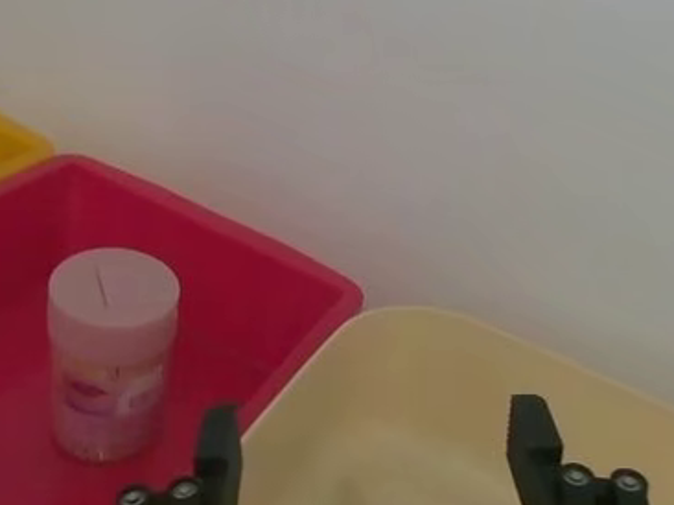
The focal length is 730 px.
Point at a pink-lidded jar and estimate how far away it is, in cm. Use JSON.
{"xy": [113, 297], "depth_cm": 27.2}
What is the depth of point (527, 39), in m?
0.325
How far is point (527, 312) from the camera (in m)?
0.385
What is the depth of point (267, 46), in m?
0.376
